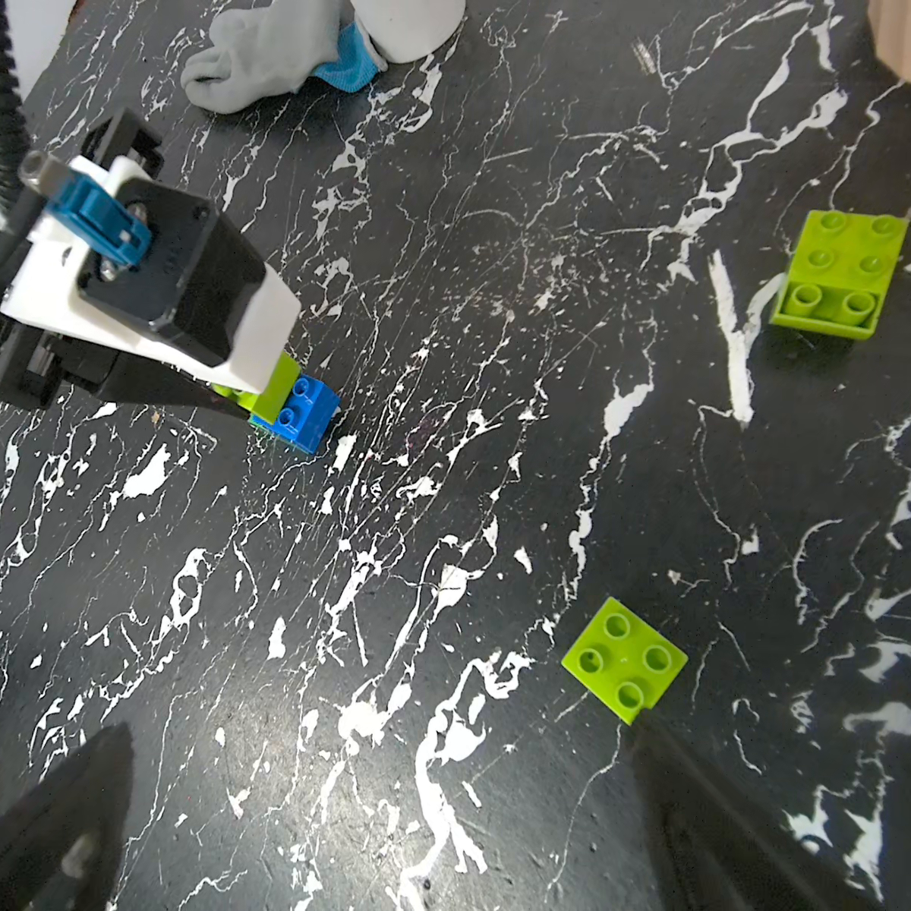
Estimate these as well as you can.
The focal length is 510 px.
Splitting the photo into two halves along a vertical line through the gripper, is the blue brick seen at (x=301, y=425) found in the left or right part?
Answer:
Left
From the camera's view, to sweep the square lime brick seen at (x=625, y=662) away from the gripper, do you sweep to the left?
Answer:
No
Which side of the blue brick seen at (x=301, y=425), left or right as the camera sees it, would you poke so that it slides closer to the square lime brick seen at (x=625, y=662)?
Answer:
Left
